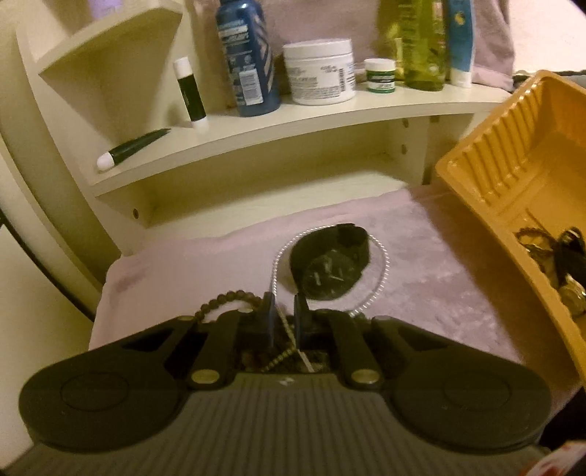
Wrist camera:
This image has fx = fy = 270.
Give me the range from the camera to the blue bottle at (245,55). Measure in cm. about 18.1 centimeters
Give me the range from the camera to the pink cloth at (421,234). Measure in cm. about 20.7 centimeters
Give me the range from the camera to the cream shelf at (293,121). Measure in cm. about 19.7 centimeters
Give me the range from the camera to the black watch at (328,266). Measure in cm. about 17.3 centimeters
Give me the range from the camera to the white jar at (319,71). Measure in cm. about 19.1 centimeters
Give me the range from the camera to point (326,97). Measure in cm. about 20.5 centimeters
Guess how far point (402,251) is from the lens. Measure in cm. about 19.9 centimeters
